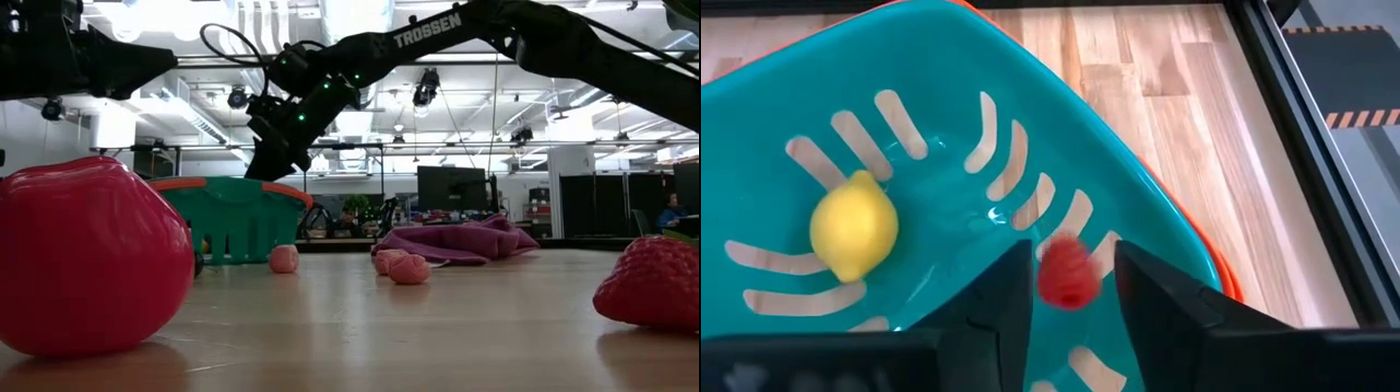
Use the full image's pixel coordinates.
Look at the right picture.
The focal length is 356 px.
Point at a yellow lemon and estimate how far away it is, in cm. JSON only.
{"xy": [855, 226], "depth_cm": 18.4}
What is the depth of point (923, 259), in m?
0.216
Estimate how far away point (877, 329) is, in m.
0.199
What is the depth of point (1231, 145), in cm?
26.2
